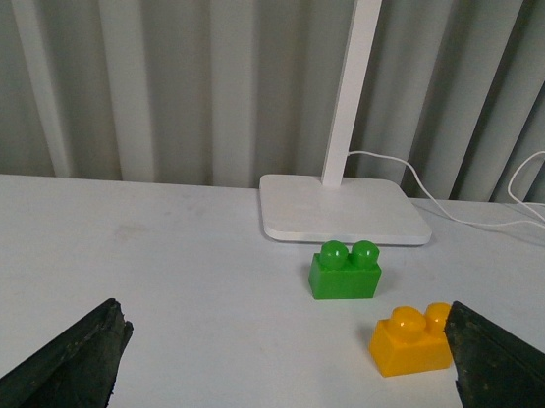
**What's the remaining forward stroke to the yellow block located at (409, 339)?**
Something like 5.9 inches.

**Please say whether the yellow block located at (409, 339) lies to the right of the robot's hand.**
Yes

